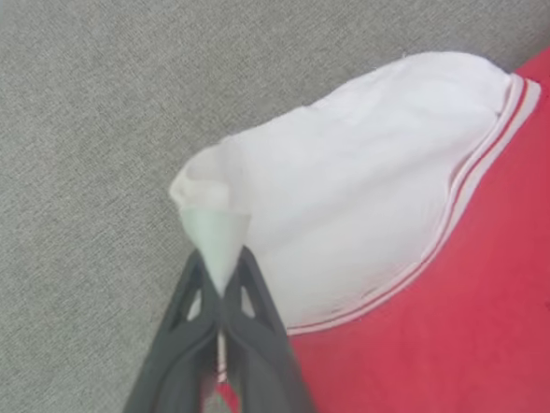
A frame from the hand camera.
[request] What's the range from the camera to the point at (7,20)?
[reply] 10.4in.
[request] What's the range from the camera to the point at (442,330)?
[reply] 8.5in.
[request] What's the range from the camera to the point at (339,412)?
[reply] 8.1in.
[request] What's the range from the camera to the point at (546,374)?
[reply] 8.4in.
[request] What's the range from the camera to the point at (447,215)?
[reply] 8.8in.
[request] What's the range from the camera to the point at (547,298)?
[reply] 8.6in.
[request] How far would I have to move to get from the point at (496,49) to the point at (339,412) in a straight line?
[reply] 7.8in.
